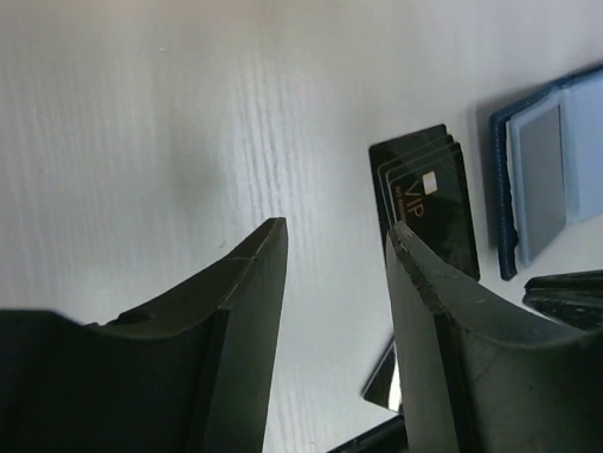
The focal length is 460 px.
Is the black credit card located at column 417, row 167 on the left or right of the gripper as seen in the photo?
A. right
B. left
A. right
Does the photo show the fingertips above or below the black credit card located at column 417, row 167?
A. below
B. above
A. below
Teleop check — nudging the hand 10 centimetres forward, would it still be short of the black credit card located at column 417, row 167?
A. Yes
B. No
B. No
